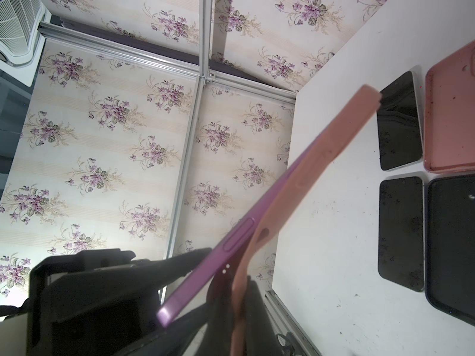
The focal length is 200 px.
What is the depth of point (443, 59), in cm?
28.6
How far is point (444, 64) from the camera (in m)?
0.285
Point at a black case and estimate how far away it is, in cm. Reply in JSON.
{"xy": [469, 251], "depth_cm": 22.3}
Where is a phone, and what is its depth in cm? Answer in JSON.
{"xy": [400, 249], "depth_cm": 29.6}
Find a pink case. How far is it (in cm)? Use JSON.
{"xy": [465, 128], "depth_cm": 24.9}
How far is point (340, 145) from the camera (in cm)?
9.4
